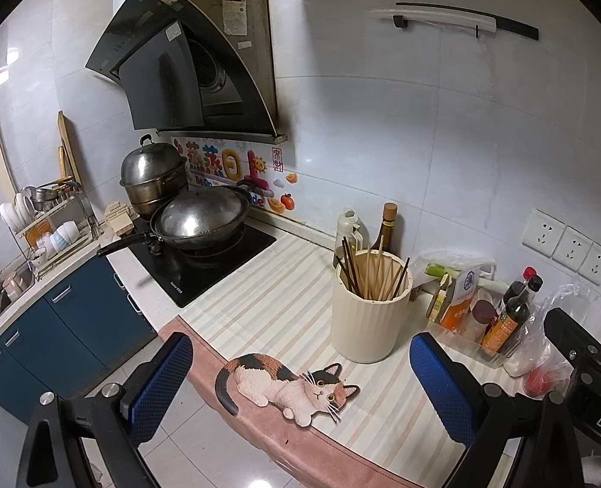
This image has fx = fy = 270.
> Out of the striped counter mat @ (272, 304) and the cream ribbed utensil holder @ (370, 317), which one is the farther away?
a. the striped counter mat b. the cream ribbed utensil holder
a
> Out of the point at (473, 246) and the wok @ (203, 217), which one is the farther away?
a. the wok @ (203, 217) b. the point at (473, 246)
a
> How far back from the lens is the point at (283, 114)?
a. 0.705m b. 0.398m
a
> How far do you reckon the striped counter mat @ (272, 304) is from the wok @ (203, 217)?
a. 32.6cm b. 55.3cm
a
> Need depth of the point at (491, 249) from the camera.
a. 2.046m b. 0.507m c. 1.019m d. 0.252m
b
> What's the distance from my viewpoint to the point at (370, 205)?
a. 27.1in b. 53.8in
a
